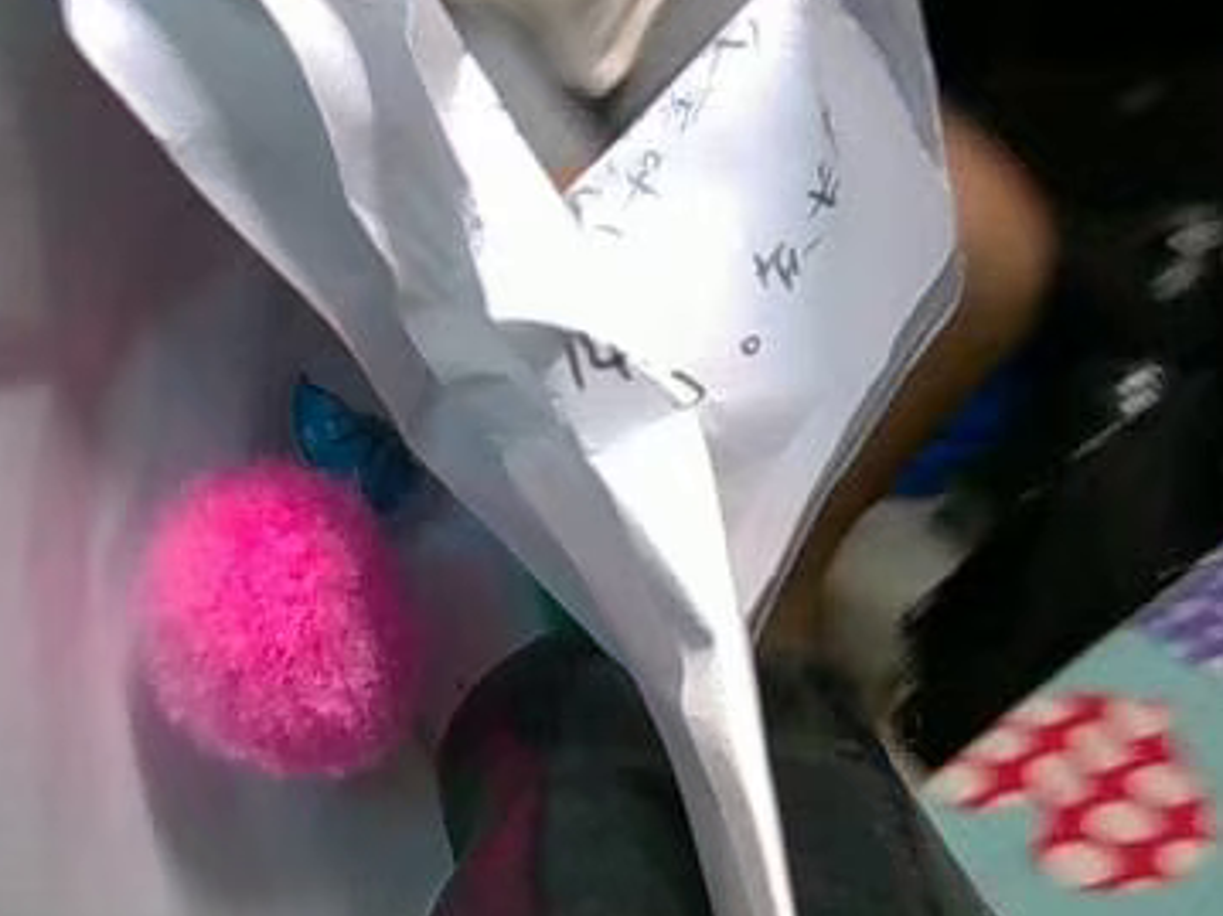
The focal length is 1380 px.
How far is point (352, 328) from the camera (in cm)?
8.1
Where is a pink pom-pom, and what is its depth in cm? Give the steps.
Location: (274, 618)
Endpoints: (281, 461), (281, 778)
Size in the image = 778 − 461 = 317 px
Real size ≈ 2.4 cm
Depth = focal length × real size ÷ size in the image = 1380 × 2.4 ÷ 317 = 10.4 cm
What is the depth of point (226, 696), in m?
0.106
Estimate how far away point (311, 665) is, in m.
0.102
